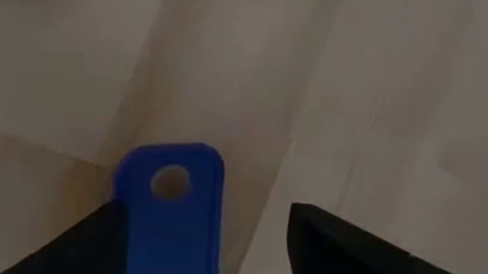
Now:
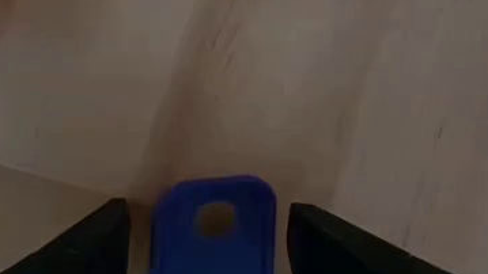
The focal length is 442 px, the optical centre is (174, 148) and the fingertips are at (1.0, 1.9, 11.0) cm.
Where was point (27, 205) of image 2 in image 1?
[0, 162]
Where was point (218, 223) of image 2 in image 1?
[172, 186]
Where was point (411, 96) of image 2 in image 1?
[348, 87]
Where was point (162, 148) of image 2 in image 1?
[127, 117]
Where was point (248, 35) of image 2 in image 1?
[209, 22]
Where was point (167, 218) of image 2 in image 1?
[127, 180]
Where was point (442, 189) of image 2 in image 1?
[368, 170]
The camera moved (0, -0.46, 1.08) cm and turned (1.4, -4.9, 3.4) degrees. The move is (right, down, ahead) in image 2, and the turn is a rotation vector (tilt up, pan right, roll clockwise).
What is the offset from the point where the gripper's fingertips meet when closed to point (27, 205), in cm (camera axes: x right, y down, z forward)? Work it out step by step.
In image 1: (0, 162)
Lens distortion: small
With the camera's turn undone = (0, 162) rotated by (-1.4, 4.9, -3.4) degrees = (44, 181)
Parallax in y = 181 - 205 = -24 px
Pixels from centre = 181 - 148 = 33 px
Depth = (focal length * move down - pixels from centre * move ahead) / parallax = (442 * (-0.46) - 33 * 1.08) / (-24) = (-203.32 - 35.64) / (-24) = -238.96 / (-24) = 10.0 cm
Right of the camera = (x - centre x) * depth / focal length = (27 - 174) * 10.0 / 442 = -3.3 cm
Down from the camera = (y - centre y) * depth / focal length = (205 - 148) * 10.0 / 442 = 1.3 cm
Offset = (right, down, depth) - fingertips = (-3.3, 1.3, 10.0) - (1.0, 1.9, 11.0) = (-4.3, -0.6, -1.0) cm
Is that point where the fingertips would close? maybe
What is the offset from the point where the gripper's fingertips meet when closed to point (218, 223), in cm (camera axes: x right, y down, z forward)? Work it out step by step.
In image 1: (172, 186)
Lens distortion: small
With the camera's turn undone = (172, 186) rotated by (-1.4, 4.9, -3.4) degrees = (212, 196)
Parallax in y = 196 - 223 = -27 px
Pixels from centre = 196 - 148 = 48 px
Depth = (focal length * move down - pixels from centre * move ahead) / parallax = (442 * (-0.46) - 48 * 1.08) / (-27) = (-203.32 - 51.84) / (-27) = -255.16 / (-27) = 9.5 cm
Right of the camera = (x - centre x) * depth / focal length = (218 - 174) * 9.5 / 442 = 0.9 cm
Down from the camera = (y - centre y) * depth / focal length = (223 - 148) * 9.5 / 442 = 1.6 cm
Offset = (right, down, depth) - fingertips = (0.9, 1.6, 9.5) - (1.0, 1.9, 11.0) = (-0.1, -0.3, -1.5) cm
Is that point where the fingertips would close? yes
